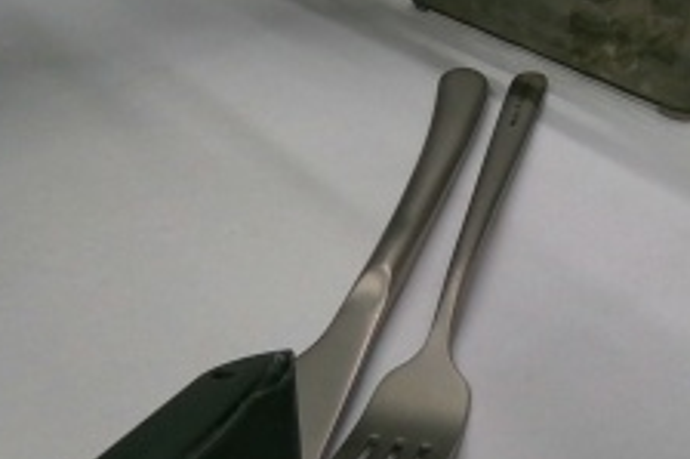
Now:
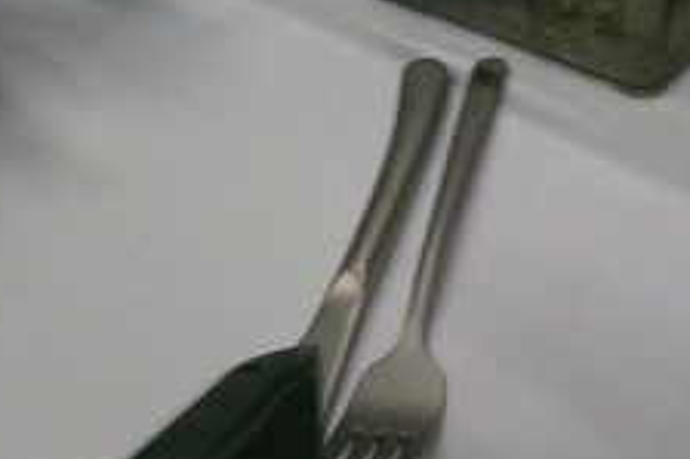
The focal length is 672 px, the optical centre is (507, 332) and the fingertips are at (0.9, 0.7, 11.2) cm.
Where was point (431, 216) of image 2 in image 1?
[463, 223]
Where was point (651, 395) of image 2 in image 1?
[688, 421]
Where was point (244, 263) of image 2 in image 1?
[264, 257]
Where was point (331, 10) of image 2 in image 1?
[369, 17]
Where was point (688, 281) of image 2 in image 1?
out of view
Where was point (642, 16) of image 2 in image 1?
out of view
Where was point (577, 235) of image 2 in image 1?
[615, 252]
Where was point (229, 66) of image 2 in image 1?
[263, 63]
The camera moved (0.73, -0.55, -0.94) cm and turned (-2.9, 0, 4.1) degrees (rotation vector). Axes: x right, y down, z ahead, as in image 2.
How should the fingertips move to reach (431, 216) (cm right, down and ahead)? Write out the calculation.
Match in image 1: (463, 223)
Lens distortion: small
Corrected for the turn = (463, 223) rotated by (2.9, 0, -4.1) degrees = (454, 191)
Parallax in y = 191 - 216 = -25 px
Pixels from centre = 191 - 332 = -141 px
Depth = (focal length * move down - pixels from centre * move ahead) / parallax = (672 * (-0.55) - (-141) * (-0.94)) / (-25) = (-369.6 - 132.54) / (-25) = -502.14 / (-25) = 20.1 cm
Right of the camera = (x - centre x) * depth / focal length = (431 - 507) * 20.1 / 672 = -2.3 cm
Down from the camera = (y - centre y) * depth / focal length = (216 - 332) * 20.1 / 672 = -3.5 cm
From the fingertips = (right, down, depth) - fingertips = (-2.3, -3.5, 20.1) - (0.9, 0.7, 11.2) = (-3.2, -4.2, 8.9) cm
Between the fingers? no
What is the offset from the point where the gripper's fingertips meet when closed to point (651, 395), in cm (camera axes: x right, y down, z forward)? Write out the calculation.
Match in image 1: (688, 421)
Lens distortion: small
Corrected for the turn = (688, 421) rotated by (2.9, 0, -4.1) degrees = (692, 374)
Parallax in x = 692 - 651 = 41 px
Pixels from centre = 692 - 507 = 185 px
Depth = (focal length * move right - pixels from centre * move ahead) / parallax = (672 * 0.73 - 185 * (-0.94)) / 41 = (490.56 - (-173.9)) / 41 = 664.46 / 41 = 16.2 cm
Right of the camera = (x - centre x) * depth / focal length = (651 - 507) * 16.2 / 672 = 3.5 cm
Down from the camera = (y - centre y) * depth / focal length = (395 - 332) * 16.2 / 672 = 1.5 cm
From the fingertips = (right, down, depth) - fingertips = (3.5, 1.5, 16.2) - (0.9, 0.7, 11.2) = (2.6, 0.8, 5.0) cm
Between the fingers? no
